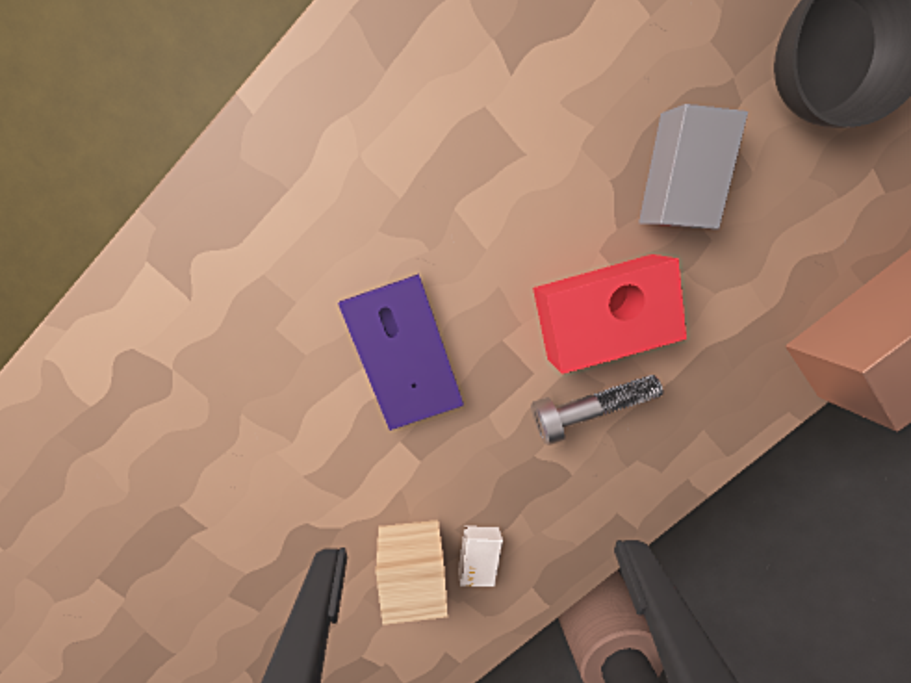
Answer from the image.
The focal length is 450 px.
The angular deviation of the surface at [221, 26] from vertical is 90°.
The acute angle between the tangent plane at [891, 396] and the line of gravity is 89°.
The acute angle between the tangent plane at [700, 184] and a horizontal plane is 0°.
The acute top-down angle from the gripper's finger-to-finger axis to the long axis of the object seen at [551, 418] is 16°.
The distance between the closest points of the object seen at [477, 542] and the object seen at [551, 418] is 10.2 centimeters.
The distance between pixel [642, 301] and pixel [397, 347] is 18.7 centimeters.
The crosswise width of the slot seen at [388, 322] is 1.0 centimeters.
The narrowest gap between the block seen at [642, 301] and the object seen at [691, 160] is 2.2 centimeters.
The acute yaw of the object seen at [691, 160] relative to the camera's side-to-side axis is 84°.
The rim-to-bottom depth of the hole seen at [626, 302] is 2.8 centimeters.
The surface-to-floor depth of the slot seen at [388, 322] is 0.8 centimeters.
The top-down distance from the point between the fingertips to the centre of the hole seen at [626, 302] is 14.7 centimeters.
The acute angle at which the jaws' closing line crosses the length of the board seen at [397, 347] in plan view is 73°.
